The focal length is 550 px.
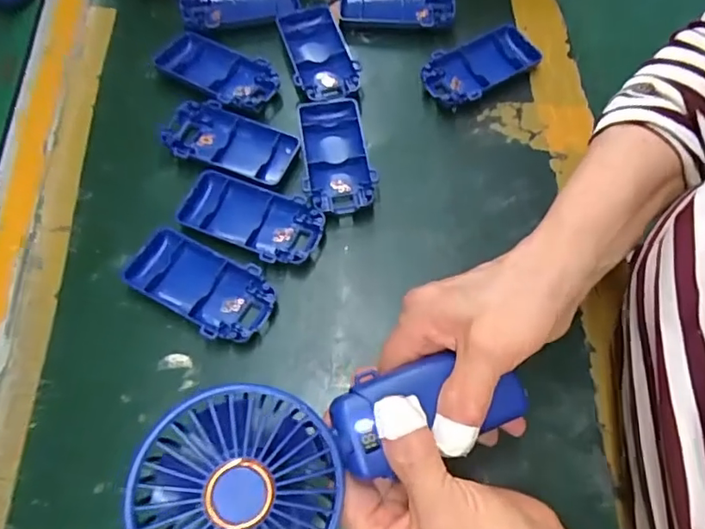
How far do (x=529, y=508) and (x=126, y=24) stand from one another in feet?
1.540

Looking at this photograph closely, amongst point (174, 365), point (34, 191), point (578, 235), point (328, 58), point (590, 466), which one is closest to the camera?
point (578, 235)

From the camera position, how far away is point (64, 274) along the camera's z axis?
36.8cm

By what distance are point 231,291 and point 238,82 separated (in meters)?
0.174

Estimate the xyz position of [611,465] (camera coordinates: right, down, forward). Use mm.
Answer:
(149, 116, 307)

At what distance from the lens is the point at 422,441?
235mm

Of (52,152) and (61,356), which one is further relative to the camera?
(52,152)

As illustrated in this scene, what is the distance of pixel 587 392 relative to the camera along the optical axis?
0.328 m

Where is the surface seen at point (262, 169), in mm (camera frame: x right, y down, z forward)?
(-63, -67, 389)

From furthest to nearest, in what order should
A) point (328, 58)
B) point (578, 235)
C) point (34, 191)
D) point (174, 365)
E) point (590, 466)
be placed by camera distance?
point (328, 58) → point (34, 191) → point (174, 365) → point (590, 466) → point (578, 235)

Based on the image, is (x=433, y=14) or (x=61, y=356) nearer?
(x=61, y=356)

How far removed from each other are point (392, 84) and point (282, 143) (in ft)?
0.354

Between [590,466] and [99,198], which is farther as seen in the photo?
[99,198]

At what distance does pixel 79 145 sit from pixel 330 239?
0.653ft

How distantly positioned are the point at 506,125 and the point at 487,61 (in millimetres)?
55

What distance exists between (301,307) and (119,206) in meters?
0.152

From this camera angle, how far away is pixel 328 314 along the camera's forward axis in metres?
0.350

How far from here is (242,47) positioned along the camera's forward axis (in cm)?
44.5

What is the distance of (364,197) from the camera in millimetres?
372

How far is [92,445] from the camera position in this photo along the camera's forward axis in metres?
0.323

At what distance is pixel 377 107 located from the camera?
1.404ft

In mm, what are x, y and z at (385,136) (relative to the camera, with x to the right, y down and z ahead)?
(25, -96, 413)

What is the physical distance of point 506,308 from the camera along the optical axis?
238mm
